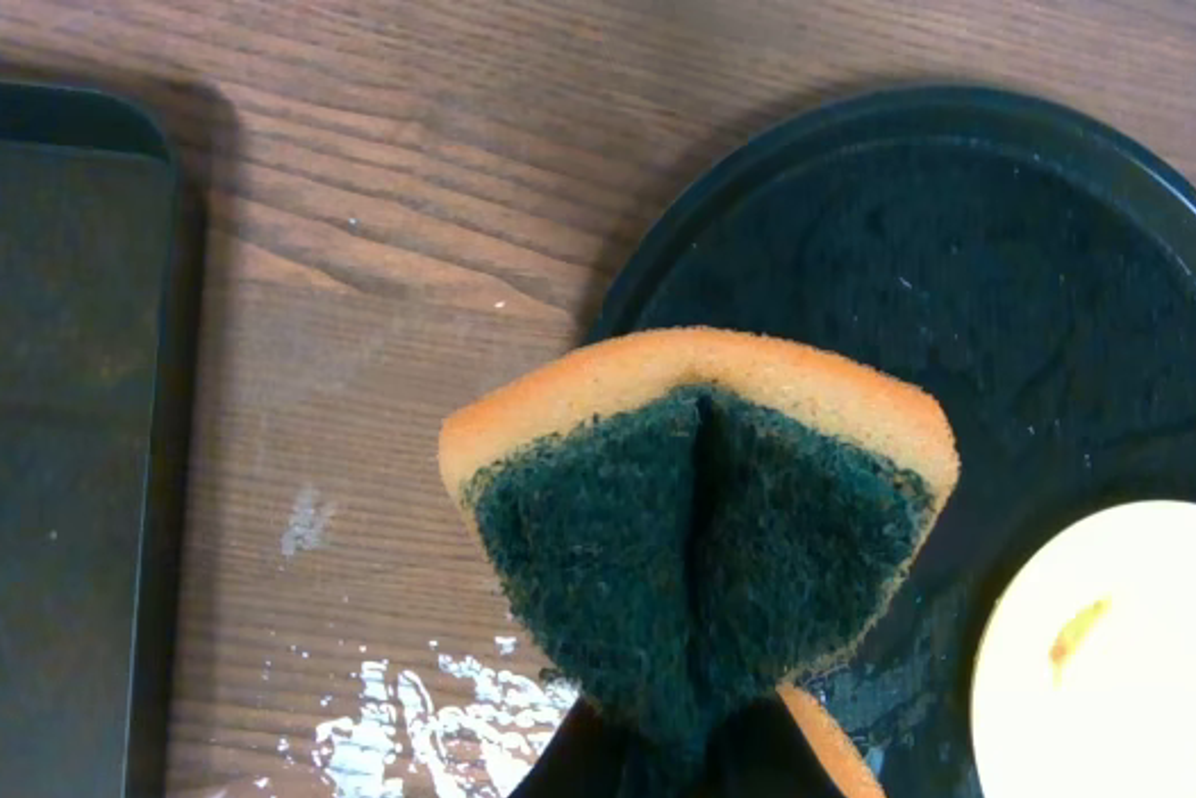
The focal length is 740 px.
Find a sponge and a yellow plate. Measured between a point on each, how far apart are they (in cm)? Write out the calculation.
Sponge: at (699, 478), depth ≈ 7.0 cm
Yellow plate: at (1178, 692), depth ≈ 33.2 cm
Difference across the image ≈ 25.5 cm
Depth difference = 33.2 - 7.0 = 26.2 cm
Straight-line distance = √(difference across the image² + depth difference²) = √(25.5² + 26.2²) = 36.6 cm
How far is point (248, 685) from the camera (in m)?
0.27
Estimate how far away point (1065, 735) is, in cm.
31.8
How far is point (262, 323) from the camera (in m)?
0.27
